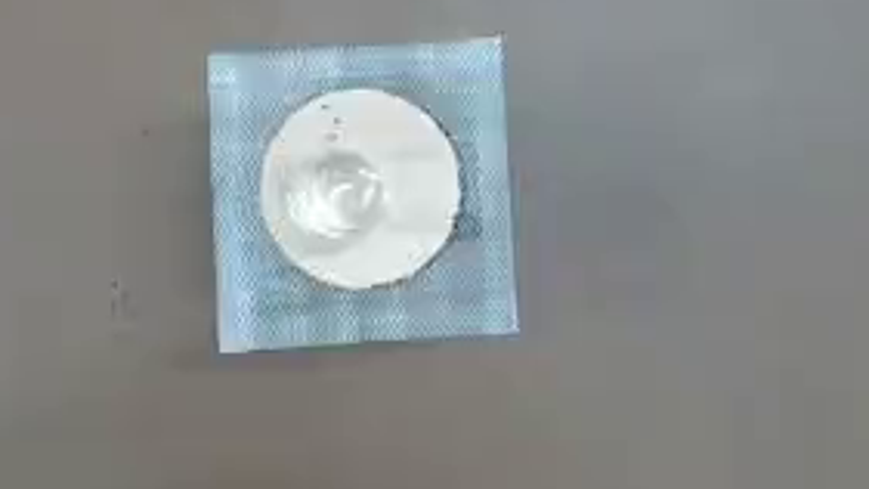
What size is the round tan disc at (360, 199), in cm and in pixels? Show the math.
Actual size ~ 8.3 cm
Edges: (360, 91), (360, 289)
Size in pixels = 289 - 91 = 198 px
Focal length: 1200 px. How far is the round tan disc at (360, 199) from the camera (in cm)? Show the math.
Distance from the camera = focal length * actual size / size in pixels = 1200 * 8.3 / 198 = 50.3 cm
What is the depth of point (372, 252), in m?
0.50
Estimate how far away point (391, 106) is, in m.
0.50
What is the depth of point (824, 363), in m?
0.62
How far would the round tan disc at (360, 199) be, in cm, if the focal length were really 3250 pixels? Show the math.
Distance from the camera = focal length * actual size / size in pixels = 3250 * 8.3 / 198 = 136.2 cm
